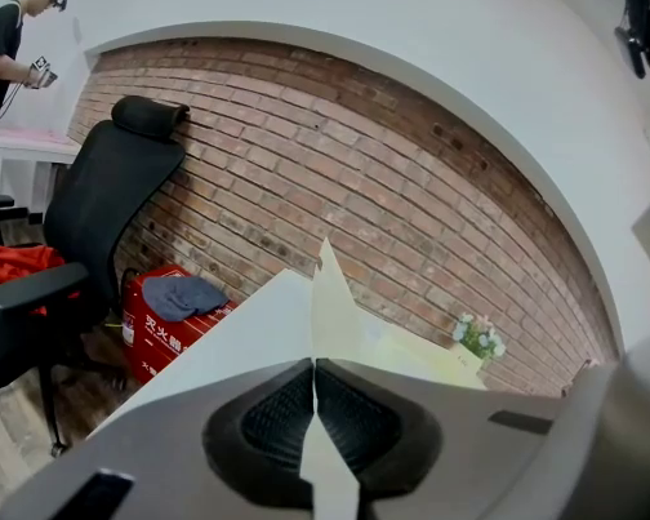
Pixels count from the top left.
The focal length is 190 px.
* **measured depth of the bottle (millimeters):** no bottle in this image
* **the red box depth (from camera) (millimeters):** 510
